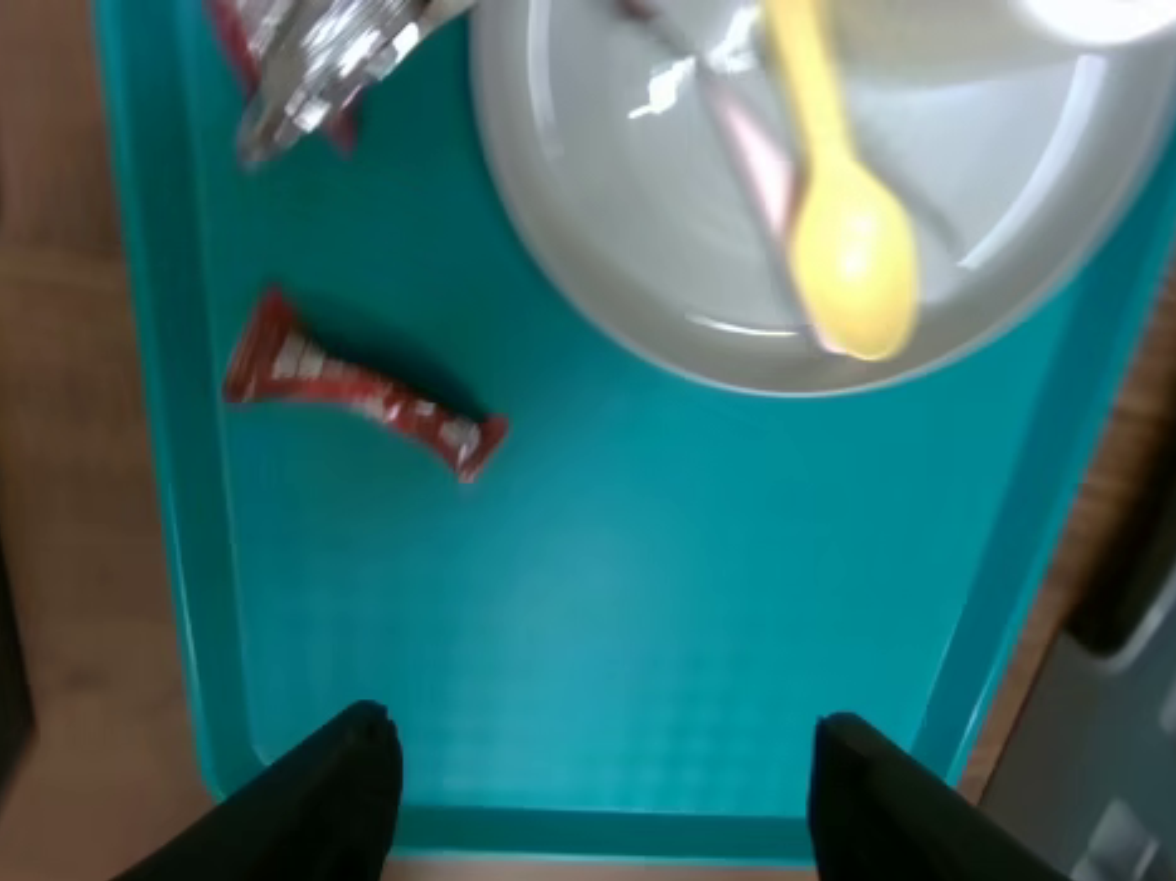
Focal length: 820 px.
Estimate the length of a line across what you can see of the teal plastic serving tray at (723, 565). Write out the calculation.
Real span ≈ 30.5 cm
Edges: (152, 431), (1099, 431)
Span in pixels = 1099 - 152 = 947 px
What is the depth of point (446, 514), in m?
0.286
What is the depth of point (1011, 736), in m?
0.348
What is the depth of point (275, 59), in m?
0.182
